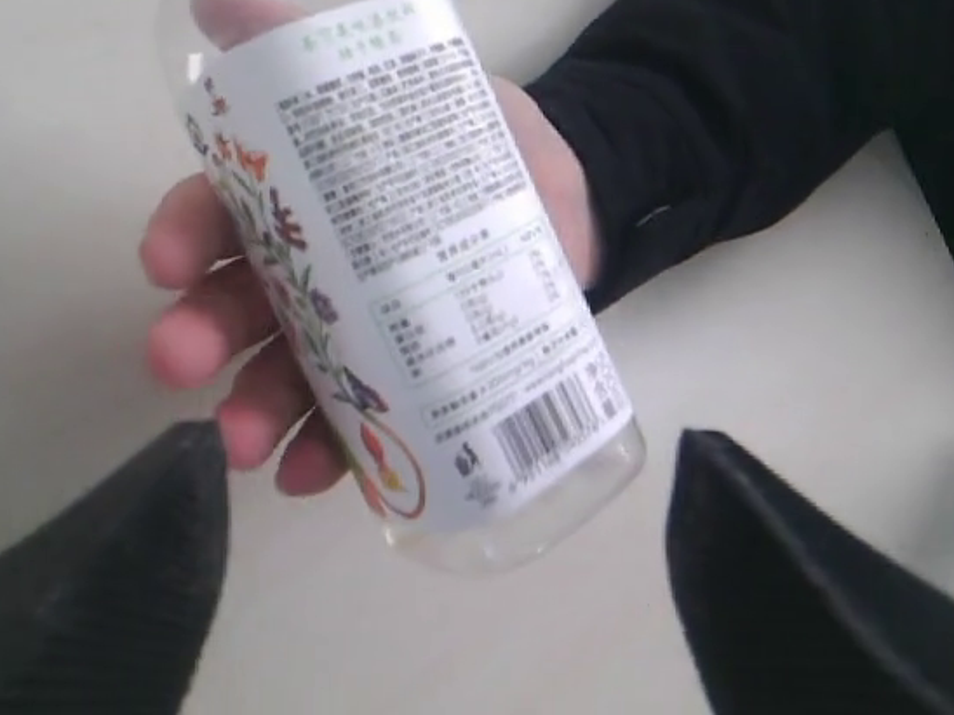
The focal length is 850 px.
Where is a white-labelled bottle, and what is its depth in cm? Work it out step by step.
Position in the image: (336, 101)
Opposite edges: (253, 260), (511, 138)
Apparent size = sqrt((511 - 253)**2 + (260 - 138)**2) = 285 px
Physical size ~ 5.5 cm
Distance from the camera = focal length * physical size / apparent size = 850 * 5.5 / 285 = 16.4 cm
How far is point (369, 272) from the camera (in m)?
0.153
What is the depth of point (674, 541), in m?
0.110
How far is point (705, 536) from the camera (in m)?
0.098
